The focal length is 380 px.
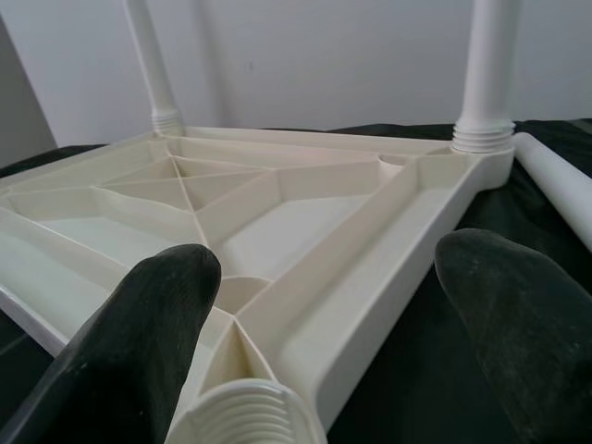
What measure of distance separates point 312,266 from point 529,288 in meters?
0.148

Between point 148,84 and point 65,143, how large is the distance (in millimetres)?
390

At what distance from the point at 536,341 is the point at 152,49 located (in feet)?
1.877

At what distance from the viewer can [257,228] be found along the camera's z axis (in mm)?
311

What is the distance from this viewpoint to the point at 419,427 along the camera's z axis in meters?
0.136

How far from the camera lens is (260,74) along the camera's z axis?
0.642 metres

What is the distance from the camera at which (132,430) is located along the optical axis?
60 millimetres

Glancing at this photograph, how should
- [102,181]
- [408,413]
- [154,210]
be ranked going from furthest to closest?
[102,181] → [154,210] → [408,413]

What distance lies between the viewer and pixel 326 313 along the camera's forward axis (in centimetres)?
19.1

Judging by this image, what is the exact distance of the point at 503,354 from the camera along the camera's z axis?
0.240 feet

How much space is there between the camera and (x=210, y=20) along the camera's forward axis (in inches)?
24.80

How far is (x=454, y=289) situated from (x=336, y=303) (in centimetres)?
11.1

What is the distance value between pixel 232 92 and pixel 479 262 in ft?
2.136

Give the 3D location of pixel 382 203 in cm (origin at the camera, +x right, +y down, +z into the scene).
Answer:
(6.6, -1.1, 28.2)

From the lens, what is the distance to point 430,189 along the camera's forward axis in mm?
338

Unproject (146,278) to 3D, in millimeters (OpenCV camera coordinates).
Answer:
(-29, 12, 73)

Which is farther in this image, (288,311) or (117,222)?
(117,222)

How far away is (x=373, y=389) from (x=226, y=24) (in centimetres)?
63.2

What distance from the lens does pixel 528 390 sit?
67 mm

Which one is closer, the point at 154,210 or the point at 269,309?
the point at 269,309

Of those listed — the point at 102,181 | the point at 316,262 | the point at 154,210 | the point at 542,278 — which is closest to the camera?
the point at 542,278

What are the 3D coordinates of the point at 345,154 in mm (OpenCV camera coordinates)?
(53, -67, 391)

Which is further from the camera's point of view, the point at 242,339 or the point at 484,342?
the point at 242,339
